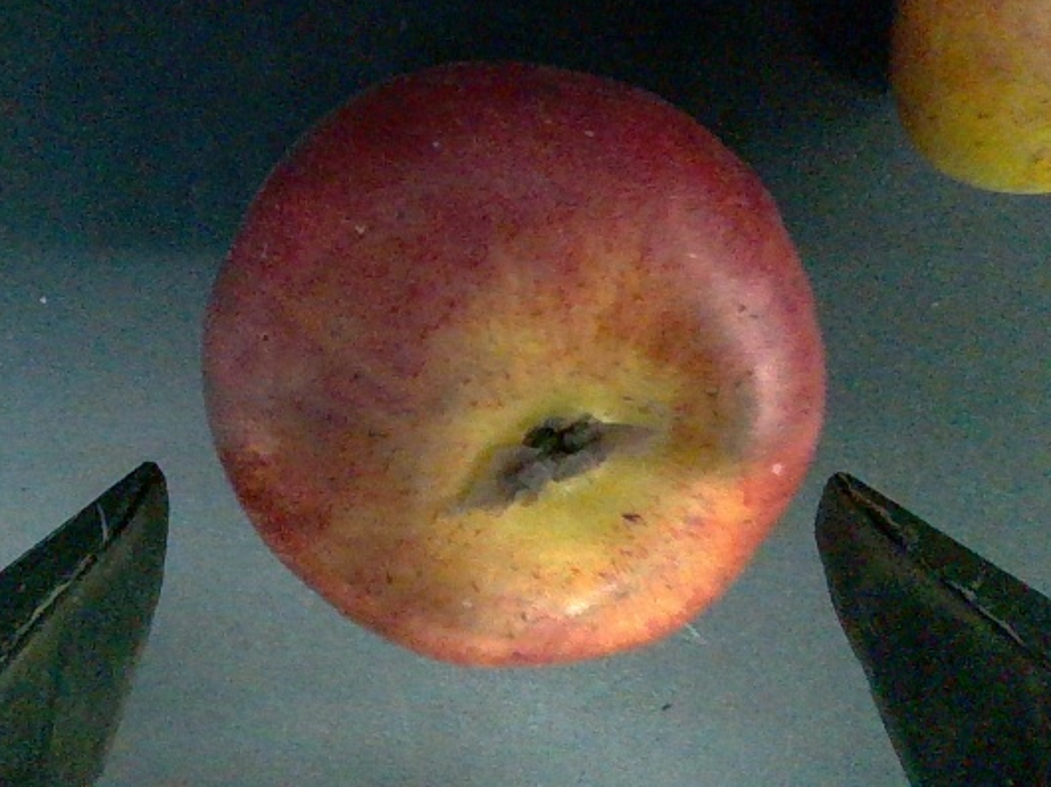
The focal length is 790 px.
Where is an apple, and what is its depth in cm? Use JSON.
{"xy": [516, 363], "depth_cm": 7.6}
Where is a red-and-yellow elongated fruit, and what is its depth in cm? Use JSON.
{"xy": [978, 14], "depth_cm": 10.2}
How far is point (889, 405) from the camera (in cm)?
15.2
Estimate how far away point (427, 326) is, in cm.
7.6
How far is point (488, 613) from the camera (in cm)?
8.2
